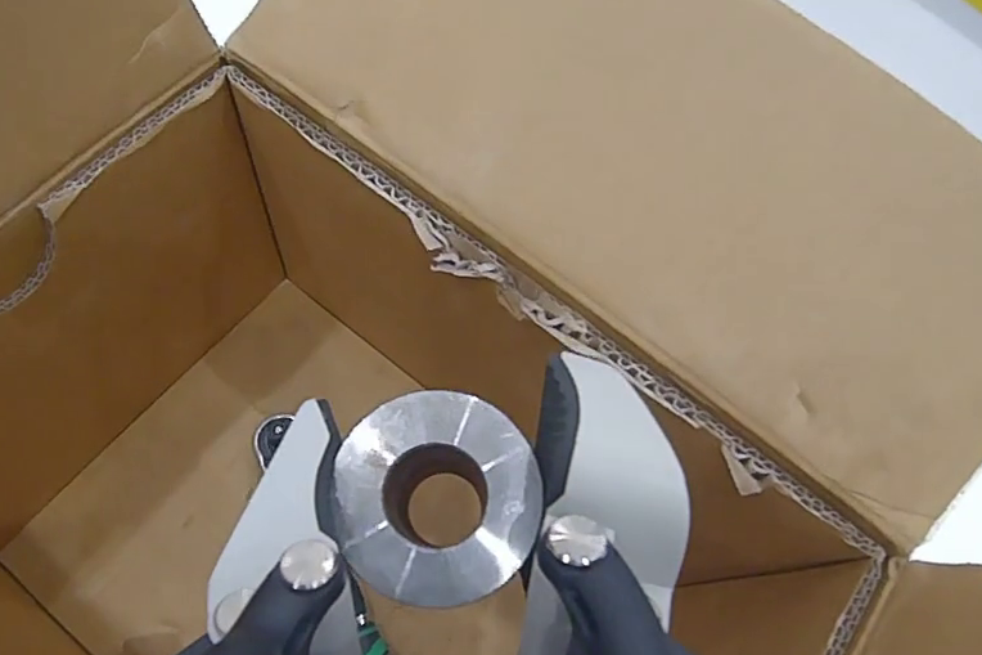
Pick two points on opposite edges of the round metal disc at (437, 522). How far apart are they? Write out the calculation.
Real size ≈ 3.8 cm
Edge pixels: (437, 391), (437, 608)
Size in the image = 608 − 391 = 217 px
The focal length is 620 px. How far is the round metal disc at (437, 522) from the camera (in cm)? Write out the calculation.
Distance from the camera = focal length × real size ÷ size in the image = 620 × 3.8 ÷ 217 = 10.9 cm
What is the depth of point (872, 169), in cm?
19.8
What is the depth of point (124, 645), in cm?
30.4
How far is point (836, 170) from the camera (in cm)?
20.0
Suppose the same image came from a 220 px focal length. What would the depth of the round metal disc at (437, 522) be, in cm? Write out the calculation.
Distance from the camera = focal length × real size ÷ size in the image = 220 × 3.8 ÷ 217 = 3.9 cm
